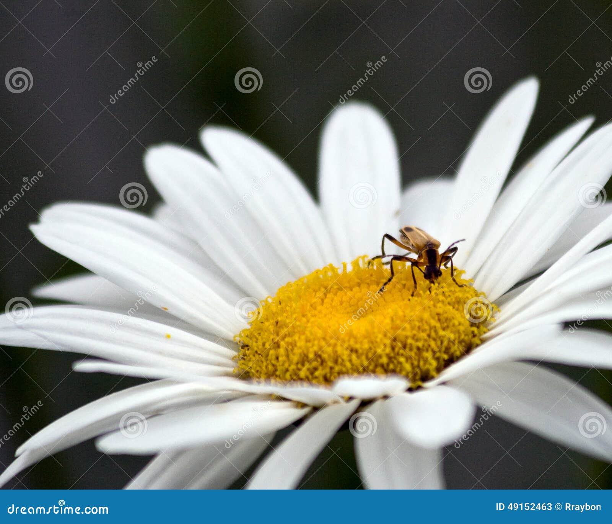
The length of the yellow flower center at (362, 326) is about 2.2 cm.
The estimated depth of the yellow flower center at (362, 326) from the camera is 8.1 cm.
